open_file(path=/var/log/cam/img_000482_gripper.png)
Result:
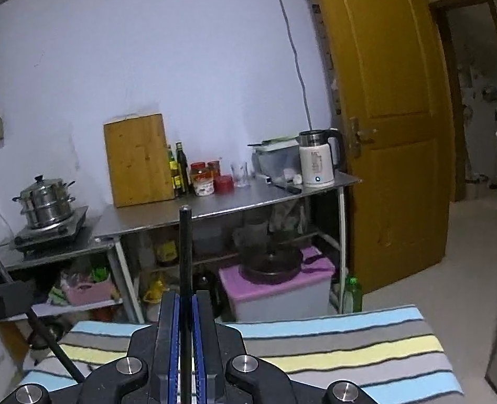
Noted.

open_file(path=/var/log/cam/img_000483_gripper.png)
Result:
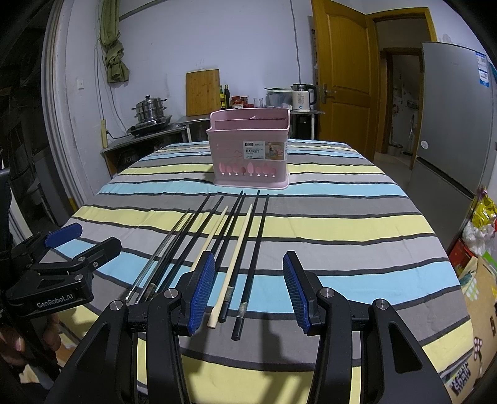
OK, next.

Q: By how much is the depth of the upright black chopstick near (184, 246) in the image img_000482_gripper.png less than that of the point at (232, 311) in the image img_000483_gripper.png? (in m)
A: 0.05 m
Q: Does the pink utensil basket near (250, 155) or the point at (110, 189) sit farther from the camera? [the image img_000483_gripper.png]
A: The point at (110, 189)
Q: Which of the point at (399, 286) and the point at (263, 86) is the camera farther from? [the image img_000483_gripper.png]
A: The point at (263, 86)
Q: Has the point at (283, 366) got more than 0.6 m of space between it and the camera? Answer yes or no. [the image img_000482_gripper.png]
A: No
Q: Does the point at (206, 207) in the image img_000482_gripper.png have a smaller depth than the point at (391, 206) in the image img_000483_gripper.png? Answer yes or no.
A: No
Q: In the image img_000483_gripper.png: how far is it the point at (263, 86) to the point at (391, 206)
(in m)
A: 1.76 m
